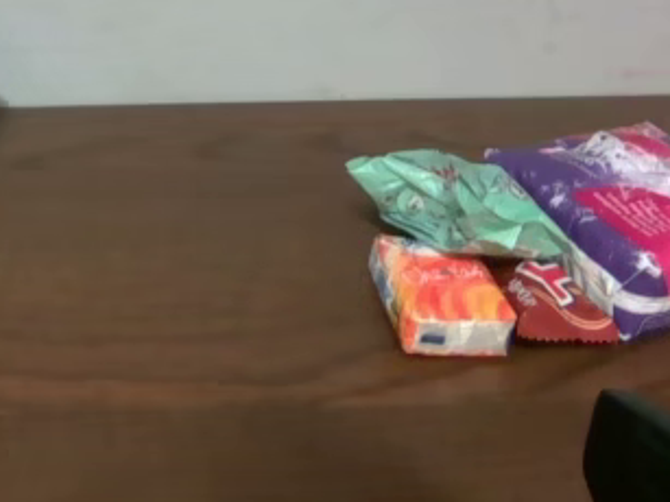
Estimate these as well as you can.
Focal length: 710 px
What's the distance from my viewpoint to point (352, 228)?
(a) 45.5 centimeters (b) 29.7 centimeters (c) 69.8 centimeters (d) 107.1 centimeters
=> a
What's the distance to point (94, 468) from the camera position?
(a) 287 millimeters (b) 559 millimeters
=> a
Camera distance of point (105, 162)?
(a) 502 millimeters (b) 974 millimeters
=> a
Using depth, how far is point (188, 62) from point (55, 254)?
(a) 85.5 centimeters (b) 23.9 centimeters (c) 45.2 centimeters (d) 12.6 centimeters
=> b
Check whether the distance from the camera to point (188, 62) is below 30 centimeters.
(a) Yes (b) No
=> b
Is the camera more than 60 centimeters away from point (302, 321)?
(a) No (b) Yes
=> a
